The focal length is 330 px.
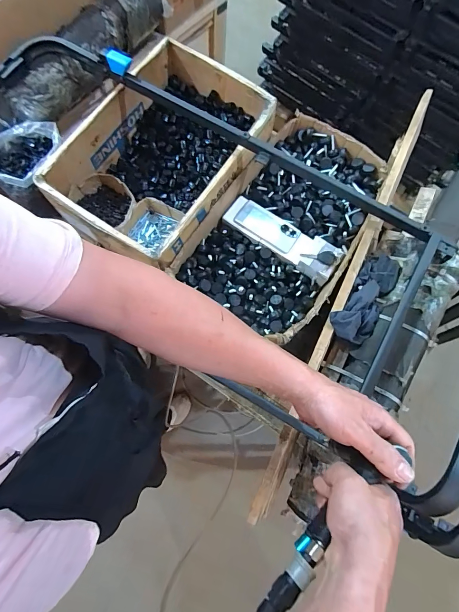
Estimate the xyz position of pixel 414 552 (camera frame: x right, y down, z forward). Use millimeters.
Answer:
(939, 1250, 1650)

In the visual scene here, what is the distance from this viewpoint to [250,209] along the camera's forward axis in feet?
2.776

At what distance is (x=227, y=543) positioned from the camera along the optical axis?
1.326m

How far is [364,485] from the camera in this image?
1.088 feet

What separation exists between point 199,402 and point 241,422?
201mm

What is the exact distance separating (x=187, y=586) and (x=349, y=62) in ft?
7.145

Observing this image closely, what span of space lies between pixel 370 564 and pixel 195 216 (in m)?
0.661

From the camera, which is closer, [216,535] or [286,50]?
[216,535]

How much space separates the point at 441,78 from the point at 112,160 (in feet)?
3.885

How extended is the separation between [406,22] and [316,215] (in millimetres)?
853

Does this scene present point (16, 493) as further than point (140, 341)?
No

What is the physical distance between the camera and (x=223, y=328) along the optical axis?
0.386 m

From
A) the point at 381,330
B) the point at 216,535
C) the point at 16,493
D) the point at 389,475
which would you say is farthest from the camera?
the point at 216,535

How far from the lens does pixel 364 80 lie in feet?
4.462

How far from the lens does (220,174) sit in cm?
76.7

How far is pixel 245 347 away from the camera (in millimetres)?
390

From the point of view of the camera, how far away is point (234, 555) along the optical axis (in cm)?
128.0

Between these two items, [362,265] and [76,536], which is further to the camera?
[362,265]

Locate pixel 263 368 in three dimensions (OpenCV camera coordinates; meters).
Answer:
(0.042, 0.076, 0.394)

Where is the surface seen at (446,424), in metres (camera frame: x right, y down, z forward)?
(0.949, 0.517, 1.424)

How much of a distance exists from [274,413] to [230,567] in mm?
1059

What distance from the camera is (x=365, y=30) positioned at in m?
1.219

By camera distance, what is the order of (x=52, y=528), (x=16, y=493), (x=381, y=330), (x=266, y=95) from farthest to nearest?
(x=266, y=95)
(x=381, y=330)
(x=52, y=528)
(x=16, y=493)
